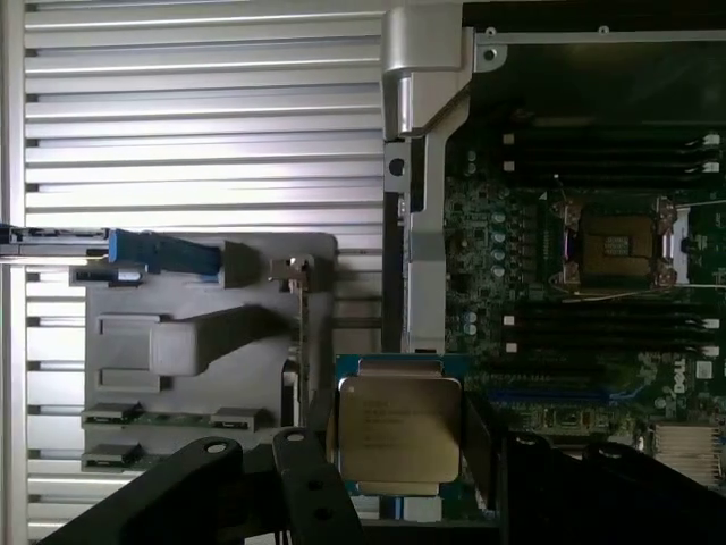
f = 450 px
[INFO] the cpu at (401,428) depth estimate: 14.0cm.
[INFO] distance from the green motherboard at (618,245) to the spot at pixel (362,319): 21.1cm.
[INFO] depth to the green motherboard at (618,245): 34.4cm.
